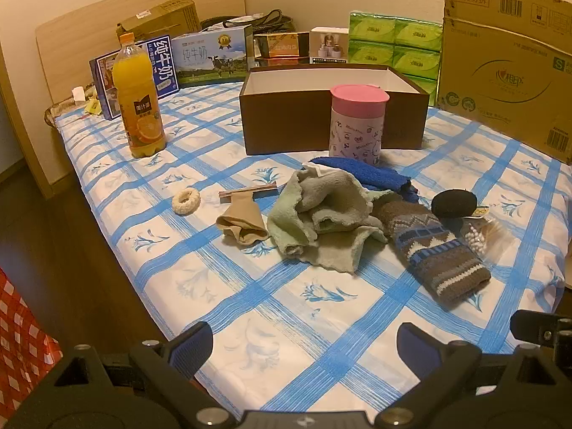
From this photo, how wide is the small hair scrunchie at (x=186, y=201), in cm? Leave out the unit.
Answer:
4.7
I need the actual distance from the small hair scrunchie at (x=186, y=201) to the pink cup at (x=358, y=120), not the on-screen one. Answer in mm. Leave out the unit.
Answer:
284
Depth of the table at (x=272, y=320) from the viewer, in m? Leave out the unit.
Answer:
0.309
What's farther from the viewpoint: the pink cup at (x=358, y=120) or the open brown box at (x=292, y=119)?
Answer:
open brown box
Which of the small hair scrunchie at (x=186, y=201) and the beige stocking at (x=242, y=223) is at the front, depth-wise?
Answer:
beige stocking
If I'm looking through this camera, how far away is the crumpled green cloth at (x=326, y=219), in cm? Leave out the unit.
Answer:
34.5
